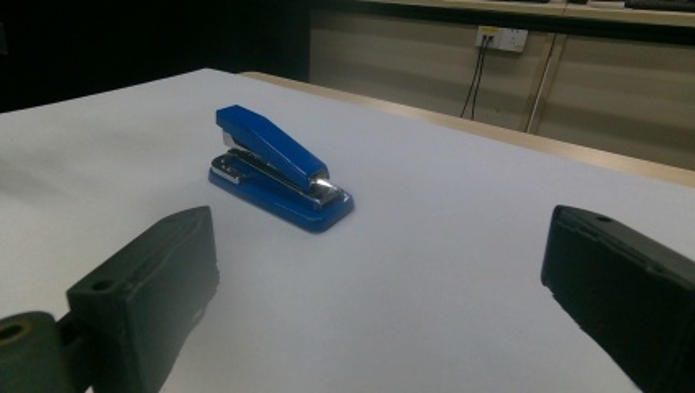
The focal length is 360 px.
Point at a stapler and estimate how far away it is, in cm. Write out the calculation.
Position in the image: (269, 171)
Edges: (262, 206), (294, 142)
Size in the image = √((294 - 262)² + (206 - 142)²) = 72 px
Physical size ≈ 5.6 cm
Depth = focal length × physical size / size in the image = 360 × 5.6 / 72 = 28.0 cm
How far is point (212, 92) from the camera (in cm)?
53.3
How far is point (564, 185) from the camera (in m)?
0.318
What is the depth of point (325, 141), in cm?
38.9
